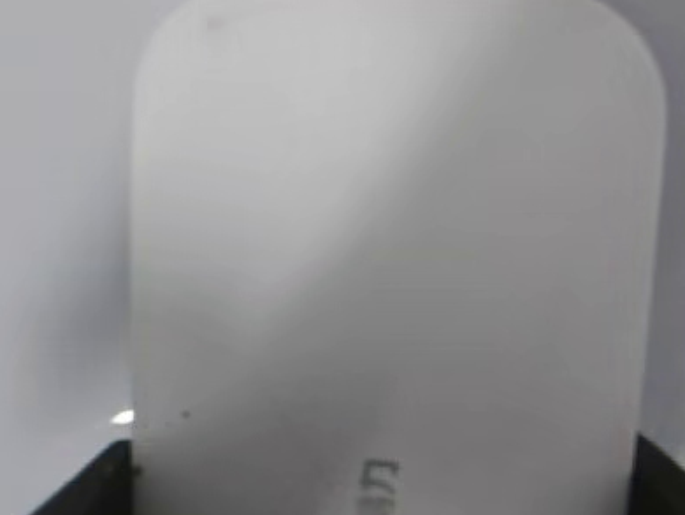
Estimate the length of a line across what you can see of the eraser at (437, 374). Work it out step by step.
Actual size ≈ 6.0 cm
Opposite edges: (133, 367), (642, 380)
Size in pixels = √((642 − 133)² + (380 − 367)²) = 509 px
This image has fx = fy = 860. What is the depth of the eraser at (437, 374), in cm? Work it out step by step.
Distance = focal length × actual size ÷ size in pixels = 860 × 6.0 ÷ 509 = 10.1 cm
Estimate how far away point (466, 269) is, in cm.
9.8
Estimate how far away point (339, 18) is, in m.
0.095
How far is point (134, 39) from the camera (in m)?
0.137
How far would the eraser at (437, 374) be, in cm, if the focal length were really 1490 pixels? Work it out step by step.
Distance = focal length × actual size ÷ size in pixels = 1490 × 6.0 ÷ 509 = 17.6 cm
